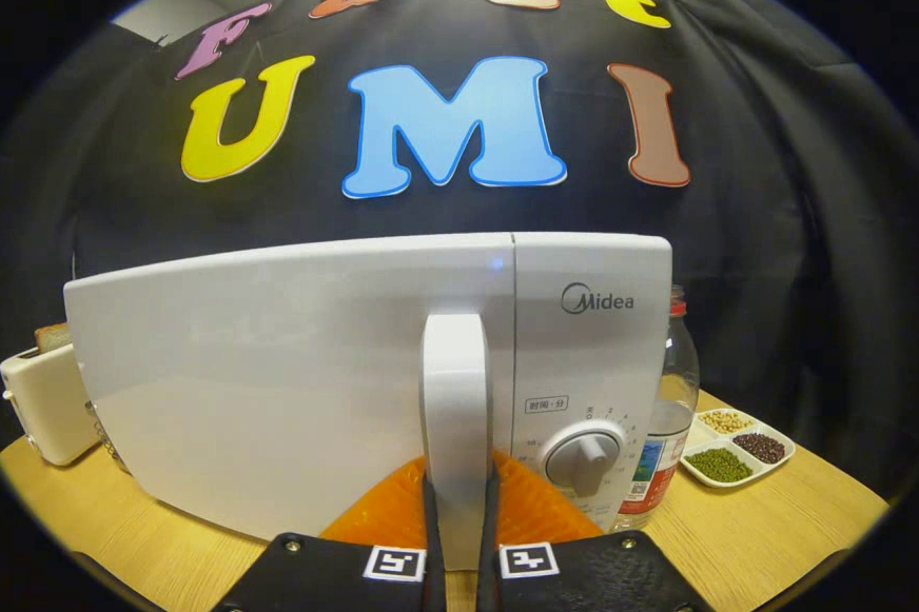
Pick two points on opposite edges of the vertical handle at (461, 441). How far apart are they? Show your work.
Physical size: about 2.2 cm
Edges: (425, 443), (491, 441)
Apparent size = sqrt((491 - 425)^2 + (443 - 441)^2) = 66 px
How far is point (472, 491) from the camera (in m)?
0.111
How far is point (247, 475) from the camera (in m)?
0.146
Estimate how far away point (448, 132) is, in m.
0.457
